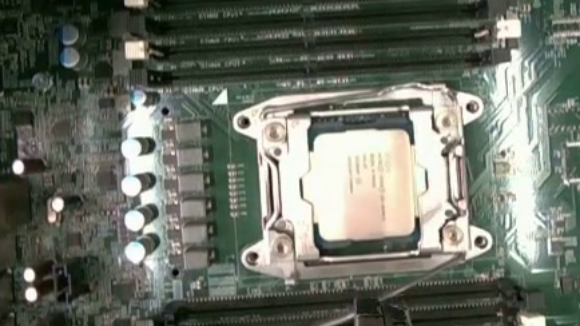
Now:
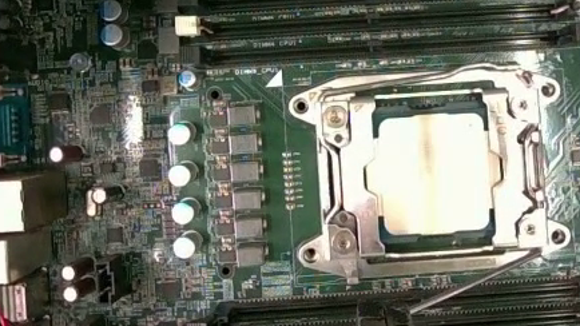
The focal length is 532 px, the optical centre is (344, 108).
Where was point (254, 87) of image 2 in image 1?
[201, 104]
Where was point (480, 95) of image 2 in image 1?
[407, 112]
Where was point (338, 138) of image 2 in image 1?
[277, 151]
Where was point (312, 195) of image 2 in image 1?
[253, 204]
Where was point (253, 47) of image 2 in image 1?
[200, 68]
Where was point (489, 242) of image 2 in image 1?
[415, 247]
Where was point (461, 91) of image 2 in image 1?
[391, 108]
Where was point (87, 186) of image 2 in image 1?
[48, 195]
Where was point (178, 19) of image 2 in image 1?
[127, 44]
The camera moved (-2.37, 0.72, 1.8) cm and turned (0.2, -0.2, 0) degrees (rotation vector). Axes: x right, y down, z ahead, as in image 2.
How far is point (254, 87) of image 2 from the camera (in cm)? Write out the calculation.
In image 1: (201, 104)
Lens distortion: small
Without the rotation = (201, 104) rotated by (-0.2, 0.2, 0) degrees = (203, 106)
Disparity in x = 203 − 254 = -51 px
Pixels from centre = 203 − 344 = -141 px
Depth = (focal length × move right − pixels from centre × move ahead) ÷ disparity = (532 × (-2.37) − (-141) × 1.8) ÷ (-51) = (-1260.84 − (-253.8)) ÷ (-51) = -1007.04 ÷ (-51) = 19.7 cm
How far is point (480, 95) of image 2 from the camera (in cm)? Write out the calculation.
In image 1: (407, 112)
Lens distortion: small
Without the rotation = (407, 112) rotated by (-0.2, 0.2, 0) degrees = (409, 114)
Disparity in x = 409 − 480 = -71 px
Pixels from centre = 409 − 344 = 65 px
Depth = (focal length × move right − pixels from centre × move ahead) ÷ disparity = (532 × (-2.37) − 65 × 1.8) ÷ (-71) = (-1260.84 − 117) ÷ (-71) = -1377.84 ÷ (-71) = 19.4 cm
